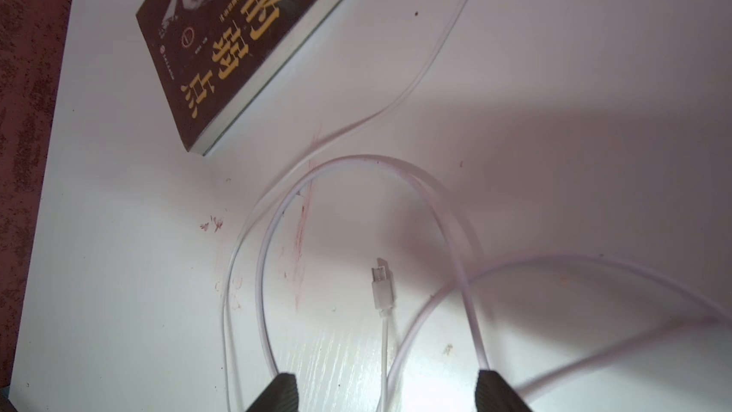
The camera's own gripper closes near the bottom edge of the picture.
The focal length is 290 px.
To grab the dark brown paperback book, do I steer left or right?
left

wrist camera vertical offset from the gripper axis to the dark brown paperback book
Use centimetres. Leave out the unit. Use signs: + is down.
-11.7

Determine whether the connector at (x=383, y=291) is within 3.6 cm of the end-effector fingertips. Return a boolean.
false

